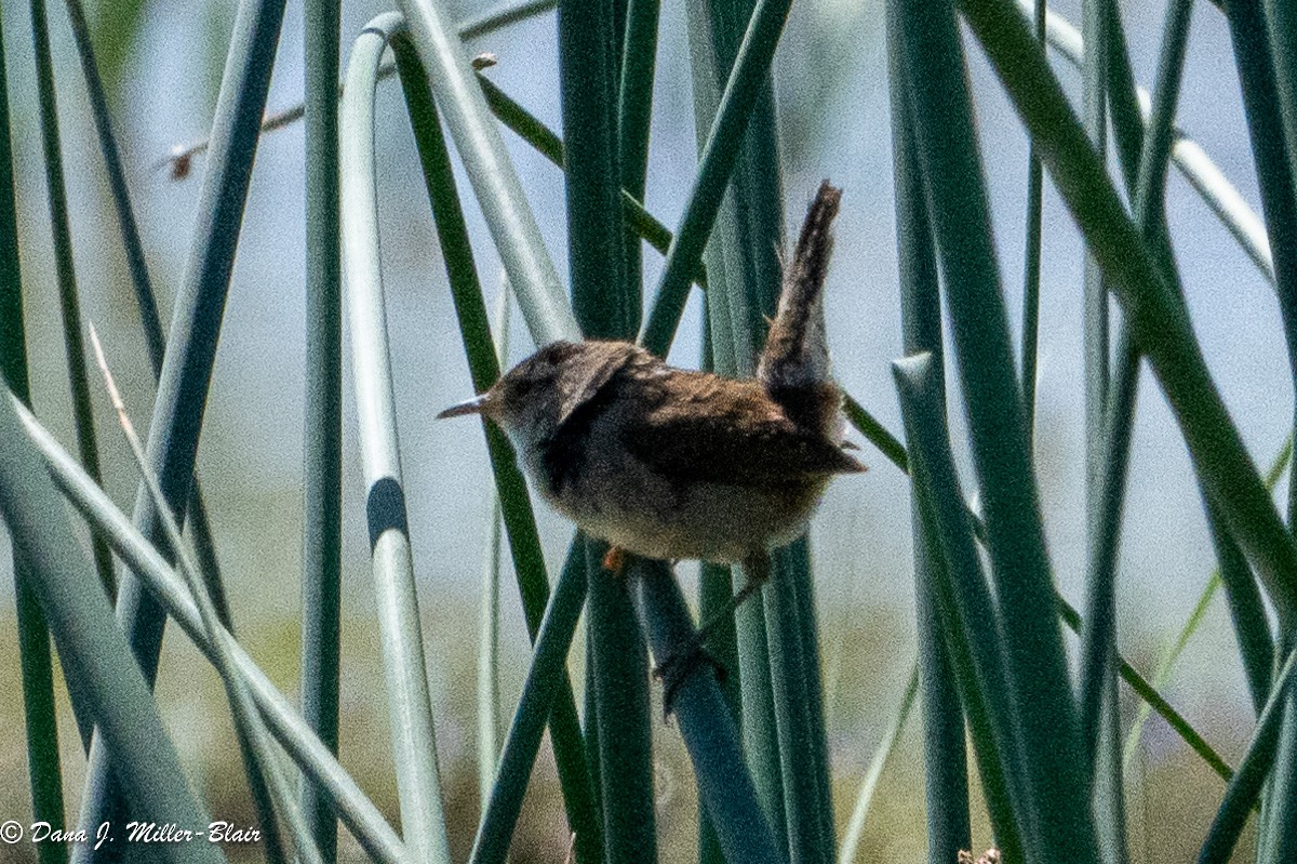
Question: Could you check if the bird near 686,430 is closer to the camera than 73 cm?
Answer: yes

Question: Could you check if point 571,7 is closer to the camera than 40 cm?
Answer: yes

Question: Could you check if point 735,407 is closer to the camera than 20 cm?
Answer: no

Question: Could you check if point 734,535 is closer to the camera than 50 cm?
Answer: yes

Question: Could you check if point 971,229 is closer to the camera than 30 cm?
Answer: yes

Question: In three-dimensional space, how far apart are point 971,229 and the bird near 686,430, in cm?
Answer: approximately 16.2 cm

